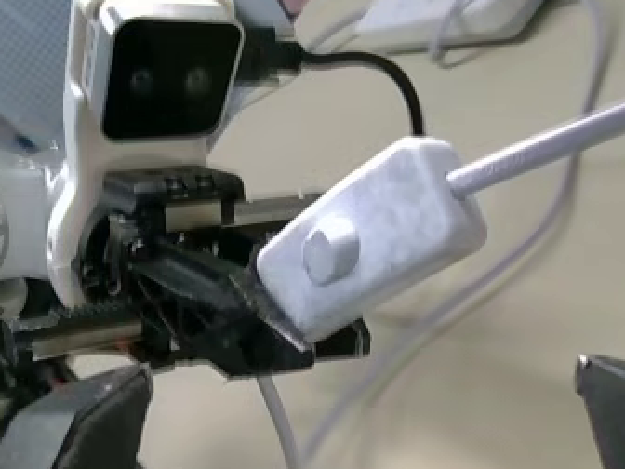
How far is the spot at pixel 153,198 beyond the spot at pixel 106,455 as seen from the camera (meters)? Reply in plain English. Answer: by 0.145 meters
Checking: how far is the spot at pixel 129,166 from my camera right now (meters)? Reply in plain English. Answer: It's roughly 0.240 meters from the lens.
Which one's further back, the spot at pixel 125,371 or the spot at pixel 12,343? Reply in plain English. Answer: Probably the spot at pixel 12,343.
Which of the two, the spot at pixel 90,419 or the spot at pixel 454,345, is further from the camera? Reply in plain English. Answer: The spot at pixel 454,345 is more distant.
What's the spatial distance between the spot at pixel 90,419 and the spot at pixel 454,345 (meters)? Reply in plain English. Answer: Estimated: 0.272 meters.
What distance is there between the spot at pixel 125,371 and the spot at pixel 106,455 (meters)? Reply in plain English. Answer: It comes to 0.018 meters.
